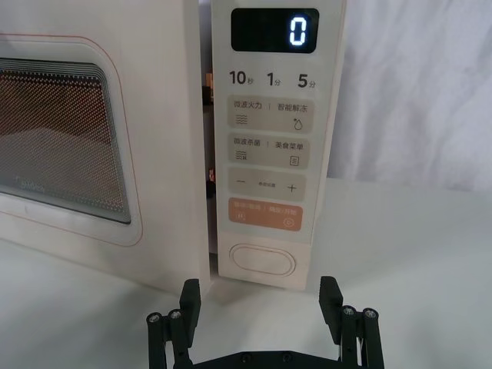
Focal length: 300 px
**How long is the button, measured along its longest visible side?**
57 mm.

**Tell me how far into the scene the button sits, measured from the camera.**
261 mm.

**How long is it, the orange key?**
59 mm.

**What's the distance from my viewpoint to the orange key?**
241 mm.

